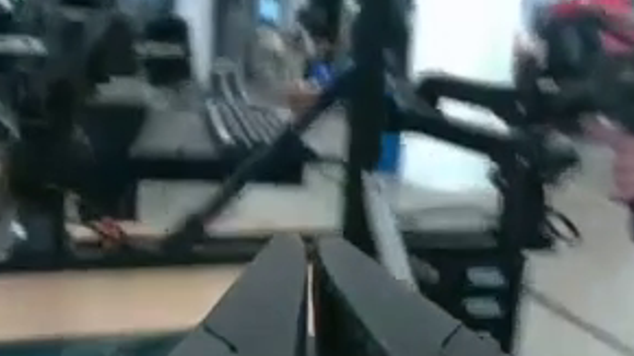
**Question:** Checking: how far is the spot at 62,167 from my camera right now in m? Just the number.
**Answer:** 0.71

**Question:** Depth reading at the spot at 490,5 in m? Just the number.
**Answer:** 3.85

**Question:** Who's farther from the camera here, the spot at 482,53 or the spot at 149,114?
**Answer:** spot at 482,53

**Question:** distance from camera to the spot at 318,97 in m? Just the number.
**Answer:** 0.82

